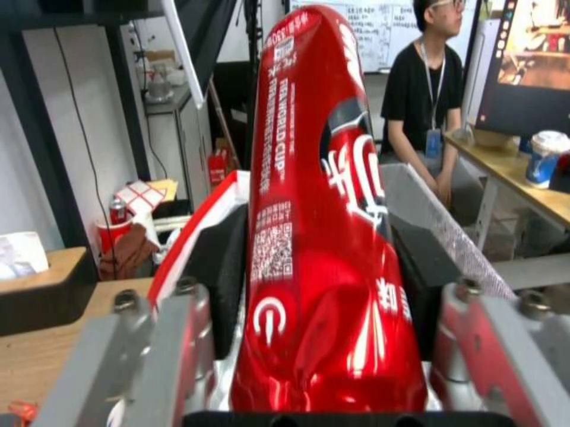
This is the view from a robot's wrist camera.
Tell me whether the point at x=212, y=139 is closer to the camera than the point at x=171, y=102.
(A) No
(B) Yes

(A)

Find out if the point at x=514, y=42 is farther than 0.51 meters from the camera
(A) Yes
(B) No

(A)

Depth-wise, which is further back, the point at x=114, y=200 or the point at x=173, y=89?
(A) the point at x=173, y=89
(B) the point at x=114, y=200

(A)

What is the distance between the camera and the point at x=150, y=187?
(A) 0.73 meters
(B) 0.44 meters
(C) 1.20 meters

(C)

Range to the point at x=16, y=64?
(A) 0.84 meters
(B) 0.59 meters
(C) 0.29 meters
(D) 0.41 meters

(B)

How far is the point at x=514, y=42 away from the point at x=173, y=89?
(A) 0.81 meters
(B) 6.90 meters
(C) 3.37 meters
(D) 1.65 meters

(D)

